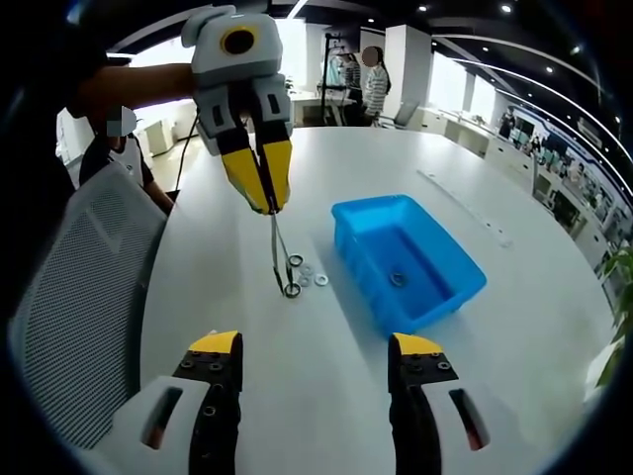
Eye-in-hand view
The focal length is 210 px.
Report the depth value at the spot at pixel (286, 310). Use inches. 8 in.
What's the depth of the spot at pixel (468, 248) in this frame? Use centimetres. 27 cm.
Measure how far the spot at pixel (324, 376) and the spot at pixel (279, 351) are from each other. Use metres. 0.05 m.
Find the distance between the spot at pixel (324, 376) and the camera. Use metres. 0.15 m.
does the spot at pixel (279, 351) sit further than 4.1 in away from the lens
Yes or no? Yes.
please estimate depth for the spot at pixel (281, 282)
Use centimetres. 22 cm.
